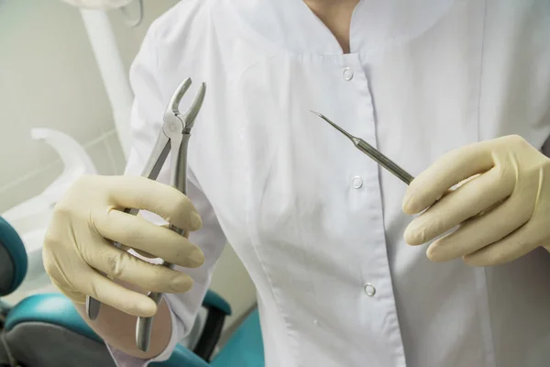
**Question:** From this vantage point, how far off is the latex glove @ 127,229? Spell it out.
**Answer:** fifty-one centimetres

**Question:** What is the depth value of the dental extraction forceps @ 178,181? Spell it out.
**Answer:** fifty-one centimetres

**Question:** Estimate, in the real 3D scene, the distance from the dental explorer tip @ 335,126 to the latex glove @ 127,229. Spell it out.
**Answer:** fifteen centimetres

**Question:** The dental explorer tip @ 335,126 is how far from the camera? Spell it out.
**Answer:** forty-six centimetres

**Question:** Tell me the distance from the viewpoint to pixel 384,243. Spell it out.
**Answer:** fifty-one centimetres

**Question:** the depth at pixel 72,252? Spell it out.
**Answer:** fifty-three centimetres

